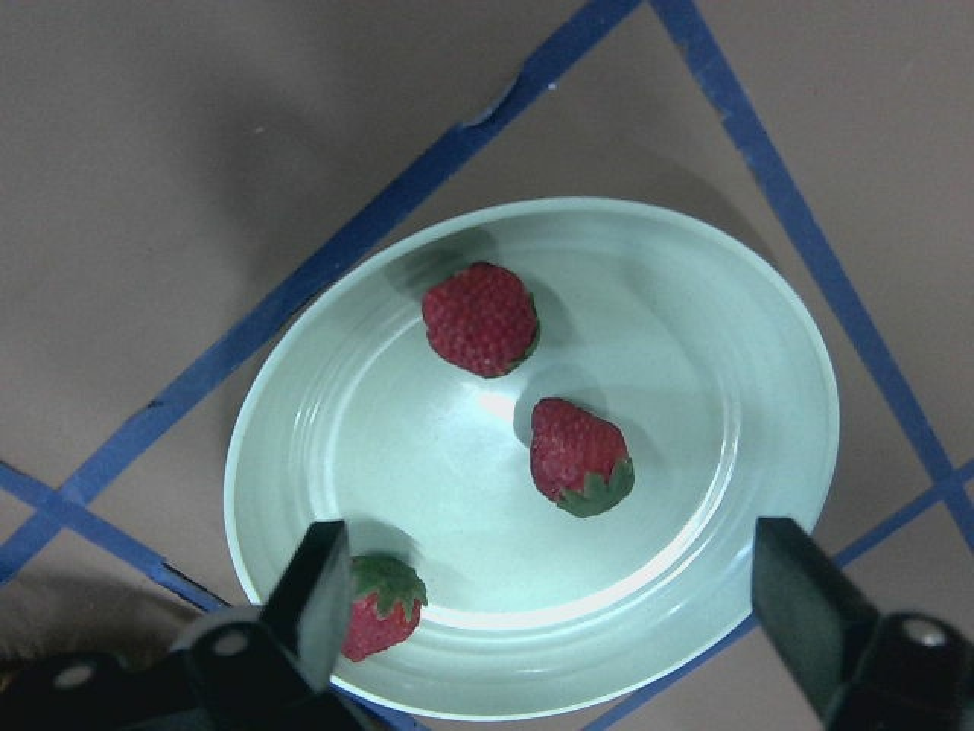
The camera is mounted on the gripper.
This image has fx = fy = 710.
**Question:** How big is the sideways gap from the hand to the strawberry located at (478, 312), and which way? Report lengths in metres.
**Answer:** 0.018 m left.

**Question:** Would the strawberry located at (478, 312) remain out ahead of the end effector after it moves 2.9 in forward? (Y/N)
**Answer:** N.

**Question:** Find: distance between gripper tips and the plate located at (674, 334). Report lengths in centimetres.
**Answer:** Approx. 9.4 cm.

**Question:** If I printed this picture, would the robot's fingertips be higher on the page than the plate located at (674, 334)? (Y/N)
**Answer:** N.

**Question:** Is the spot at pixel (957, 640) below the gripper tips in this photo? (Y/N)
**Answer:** Y.

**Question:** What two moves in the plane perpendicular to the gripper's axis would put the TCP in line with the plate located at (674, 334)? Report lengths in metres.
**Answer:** 0.043 m right and 0.033 m up.

